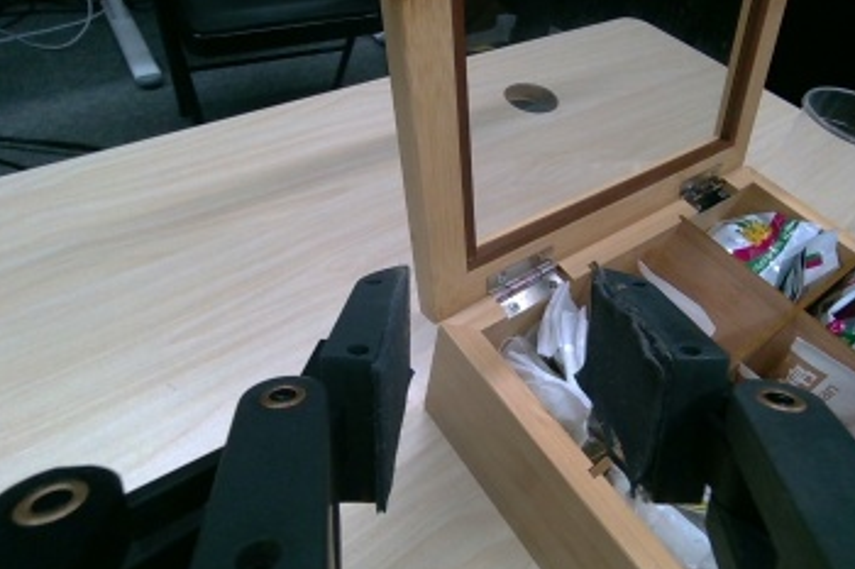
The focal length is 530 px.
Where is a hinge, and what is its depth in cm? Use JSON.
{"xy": [523, 284], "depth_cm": 23.4}
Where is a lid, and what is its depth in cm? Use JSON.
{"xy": [558, 125], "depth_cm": 22.2}
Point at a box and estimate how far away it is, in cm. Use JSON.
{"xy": [494, 240], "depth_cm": 22.3}
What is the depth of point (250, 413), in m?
0.073
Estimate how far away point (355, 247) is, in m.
0.336
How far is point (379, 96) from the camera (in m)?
0.451
